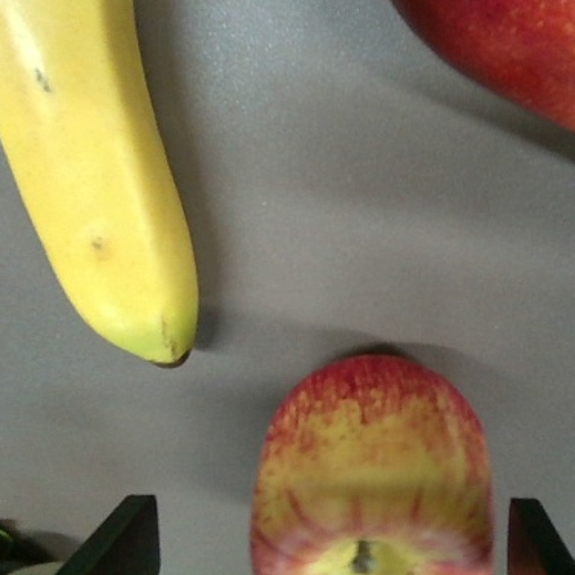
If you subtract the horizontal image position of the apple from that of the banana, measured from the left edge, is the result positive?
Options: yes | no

no

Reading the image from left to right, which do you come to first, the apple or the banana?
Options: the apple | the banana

the banana

